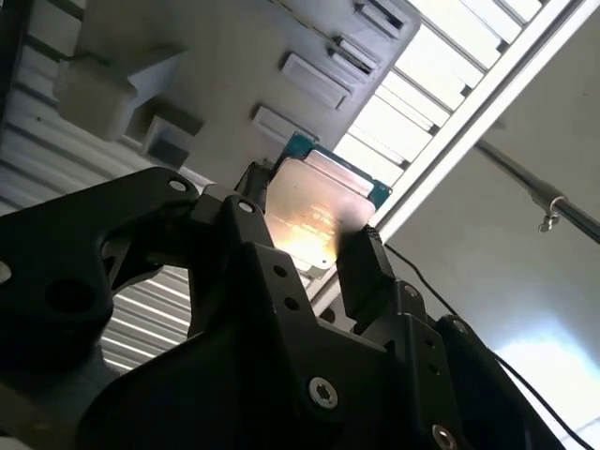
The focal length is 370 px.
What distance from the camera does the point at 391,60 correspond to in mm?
292

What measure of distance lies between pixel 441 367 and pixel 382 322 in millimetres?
24

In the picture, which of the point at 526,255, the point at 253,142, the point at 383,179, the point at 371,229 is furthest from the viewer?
the point at 526,255

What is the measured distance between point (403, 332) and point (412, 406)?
23 millimetres

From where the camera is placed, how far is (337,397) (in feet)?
0.20

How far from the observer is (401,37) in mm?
267

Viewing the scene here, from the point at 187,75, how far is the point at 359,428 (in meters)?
0.30

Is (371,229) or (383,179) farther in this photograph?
(383,179)

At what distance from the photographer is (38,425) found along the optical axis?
52 millimetres

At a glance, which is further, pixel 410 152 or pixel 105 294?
pixel 410 152

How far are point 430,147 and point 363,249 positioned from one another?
0.24m

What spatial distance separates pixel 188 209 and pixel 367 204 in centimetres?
6.8

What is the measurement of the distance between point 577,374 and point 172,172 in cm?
239.9

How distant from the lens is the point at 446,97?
0.32 m

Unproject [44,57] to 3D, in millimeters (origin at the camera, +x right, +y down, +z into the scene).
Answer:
(-203, -133, 293)

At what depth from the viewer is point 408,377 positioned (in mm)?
77

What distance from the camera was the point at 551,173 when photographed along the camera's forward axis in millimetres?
1267

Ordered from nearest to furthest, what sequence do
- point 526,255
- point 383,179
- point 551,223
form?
1. point 383,179
2. point 551,223
3. point 526,255

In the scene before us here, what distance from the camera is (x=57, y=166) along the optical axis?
0.34 metres

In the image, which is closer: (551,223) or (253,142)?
(253,142)

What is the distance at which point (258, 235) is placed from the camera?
0.321 feet

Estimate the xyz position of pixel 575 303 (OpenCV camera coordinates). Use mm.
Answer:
(1196, 342, 1591)

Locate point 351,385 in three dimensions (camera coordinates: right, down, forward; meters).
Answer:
(0.009, 0.029, 0.067)
